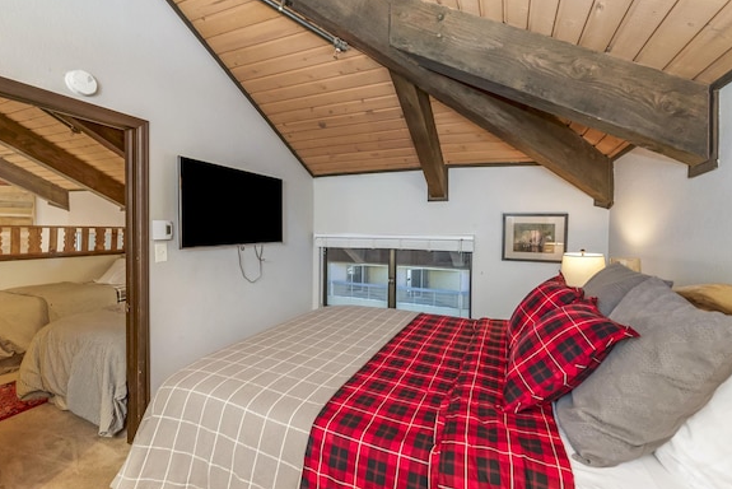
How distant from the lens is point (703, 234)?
1518 mm

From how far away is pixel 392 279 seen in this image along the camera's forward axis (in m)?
3.81

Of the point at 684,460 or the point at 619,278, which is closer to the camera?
the point at 684,460

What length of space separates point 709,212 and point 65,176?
15.6 feet

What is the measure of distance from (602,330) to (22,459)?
298 cm

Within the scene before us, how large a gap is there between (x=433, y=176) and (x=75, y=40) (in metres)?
2.63

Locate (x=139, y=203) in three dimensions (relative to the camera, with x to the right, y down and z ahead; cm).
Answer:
(-138, -25, 207)

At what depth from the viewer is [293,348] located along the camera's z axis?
180cm

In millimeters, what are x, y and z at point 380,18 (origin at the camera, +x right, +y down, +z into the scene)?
(79, -1210, 1738)

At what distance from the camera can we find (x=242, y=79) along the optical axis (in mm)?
2727

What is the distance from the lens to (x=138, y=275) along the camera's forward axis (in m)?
2.08

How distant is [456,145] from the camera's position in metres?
3.07

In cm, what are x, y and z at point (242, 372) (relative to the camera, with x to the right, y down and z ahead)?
(-54, 56, 149)

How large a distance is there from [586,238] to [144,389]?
144 inches

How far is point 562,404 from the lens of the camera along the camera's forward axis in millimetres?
1136

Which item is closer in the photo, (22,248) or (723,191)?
(723,191)

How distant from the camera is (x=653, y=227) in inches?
78.9

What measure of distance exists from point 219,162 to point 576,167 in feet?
9.06

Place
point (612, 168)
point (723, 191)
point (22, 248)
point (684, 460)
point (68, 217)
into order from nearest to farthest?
1. point (684, 460)
2. point (723, 191)
3. point (612, 168)
4. point (22, 248)
5. point (68, 217)

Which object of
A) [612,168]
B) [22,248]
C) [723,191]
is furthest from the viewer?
[22,248]

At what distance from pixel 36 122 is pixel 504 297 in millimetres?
4331

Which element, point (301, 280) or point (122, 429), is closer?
point (122, 429)

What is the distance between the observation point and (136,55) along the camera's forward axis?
206 cm
